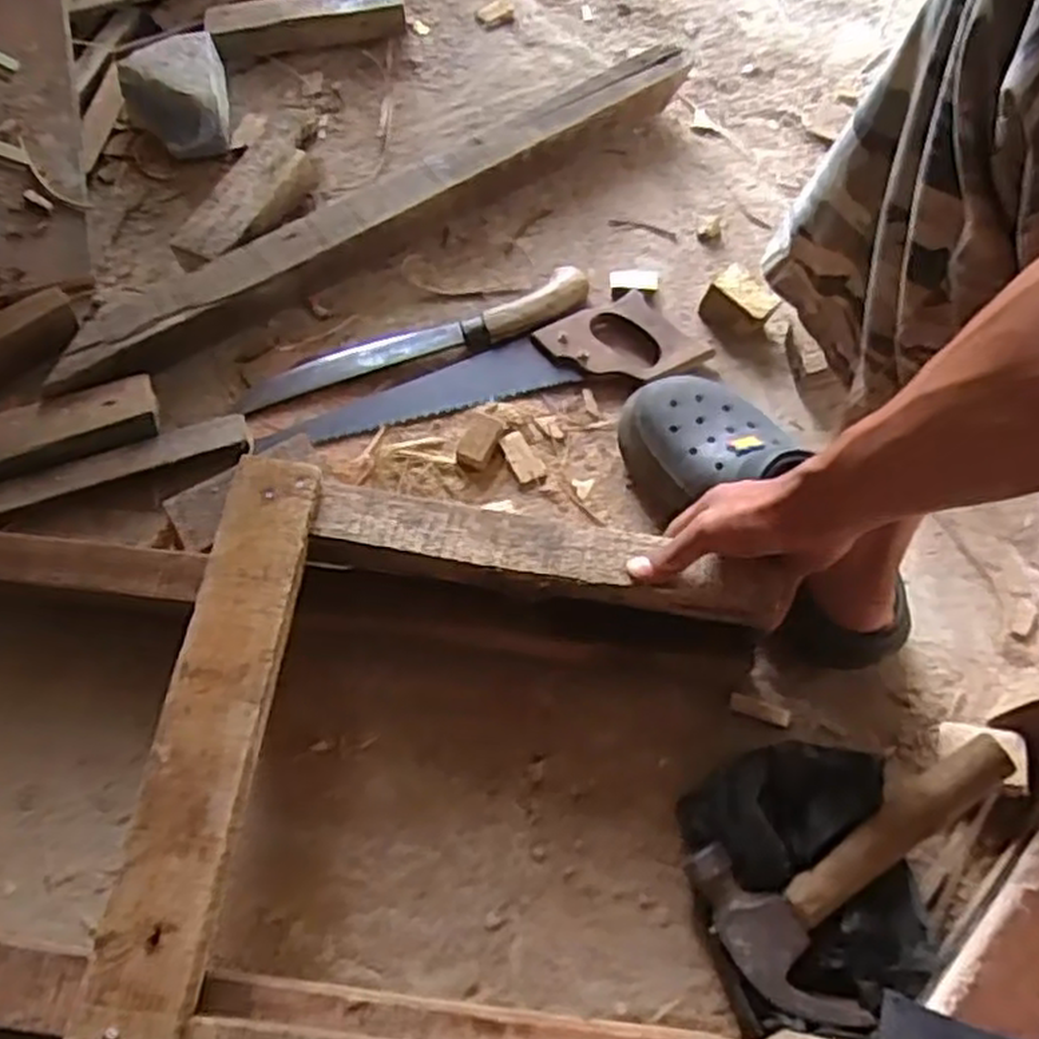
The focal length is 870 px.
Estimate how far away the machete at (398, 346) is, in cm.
82.5
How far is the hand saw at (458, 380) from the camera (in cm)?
80.5
